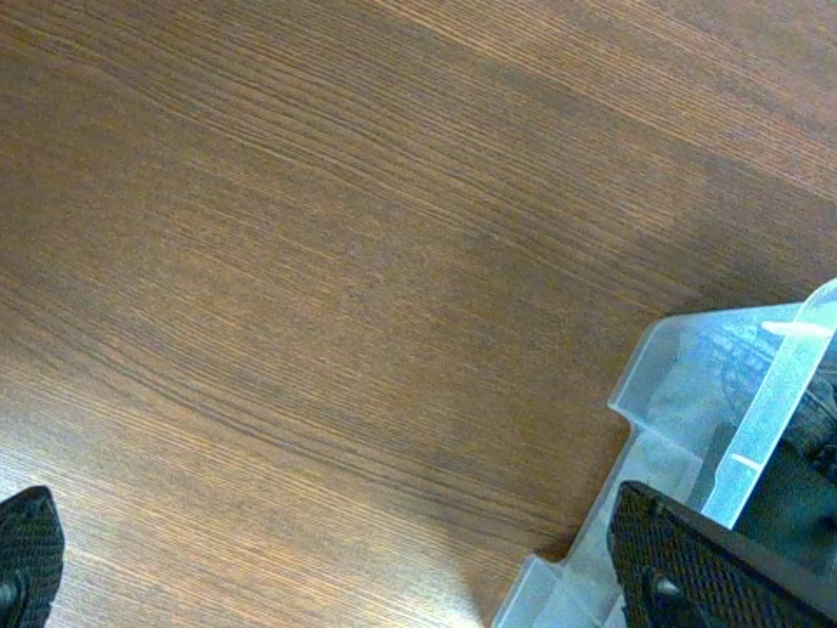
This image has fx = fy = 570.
The container located at (734, 342) is positioned to the gripper's right.
The forward distance from the fingertips along the gripper's axis to the container located at (734, 342) is six inches.
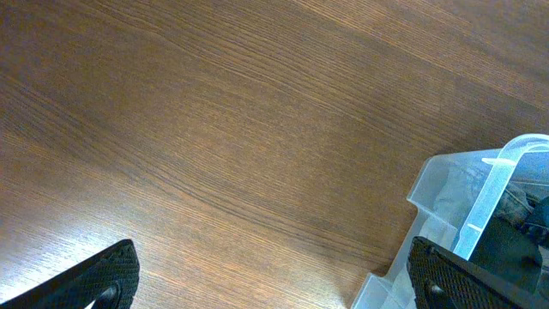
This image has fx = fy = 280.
The container located at (461, 181) is positioned to the gripper's right.
The forward distance from the fingertips along the gripper's axis to the container located at (461, 181) is seven inches.
